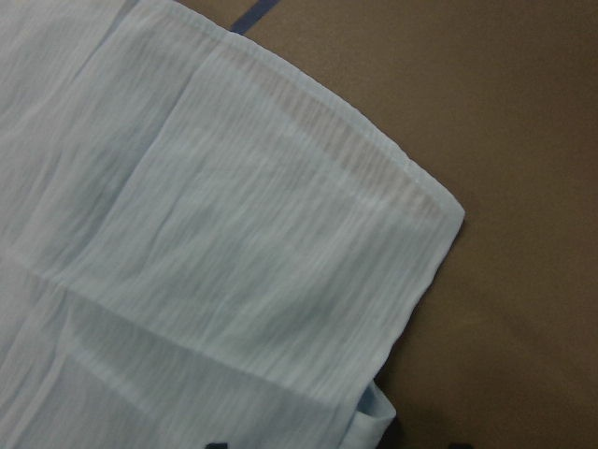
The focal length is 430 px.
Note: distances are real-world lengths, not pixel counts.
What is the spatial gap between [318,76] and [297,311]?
0.113 meters

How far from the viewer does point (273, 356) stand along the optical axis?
17.6 centimetres

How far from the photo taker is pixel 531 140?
17.6 cm

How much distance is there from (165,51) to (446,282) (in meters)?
0.185

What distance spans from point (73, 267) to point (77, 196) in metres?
0.035

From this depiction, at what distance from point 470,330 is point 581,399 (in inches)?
1.63

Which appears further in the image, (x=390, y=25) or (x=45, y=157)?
(x=45, y=157)

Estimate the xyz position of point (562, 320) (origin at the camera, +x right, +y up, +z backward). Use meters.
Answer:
(0.095, -0.035, -0.156)

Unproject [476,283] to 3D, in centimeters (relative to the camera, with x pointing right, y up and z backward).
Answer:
(6.8, -2.4, -16.7)

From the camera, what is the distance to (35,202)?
0.224 m

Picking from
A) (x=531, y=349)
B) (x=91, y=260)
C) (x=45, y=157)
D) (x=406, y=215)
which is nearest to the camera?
(x=531, y=349)

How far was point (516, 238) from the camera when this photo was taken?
16.8 centimetres

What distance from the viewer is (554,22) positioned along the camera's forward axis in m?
0.187

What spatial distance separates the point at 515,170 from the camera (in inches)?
6.89

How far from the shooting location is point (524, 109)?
0.180 meters

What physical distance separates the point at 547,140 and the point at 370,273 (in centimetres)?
8.9

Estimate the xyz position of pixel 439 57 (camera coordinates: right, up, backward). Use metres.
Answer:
(0.063, 0.075, -0.197)

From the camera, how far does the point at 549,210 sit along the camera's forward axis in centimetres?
16.8

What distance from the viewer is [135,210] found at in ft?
0.683

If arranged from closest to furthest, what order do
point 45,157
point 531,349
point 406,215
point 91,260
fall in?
1. point 531,349
2. point 406,215
3. point 91,260
4. point 45,157

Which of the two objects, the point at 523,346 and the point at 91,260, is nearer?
the point at 523,346

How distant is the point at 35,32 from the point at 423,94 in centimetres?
23.8

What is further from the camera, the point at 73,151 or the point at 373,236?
the point at 73,151
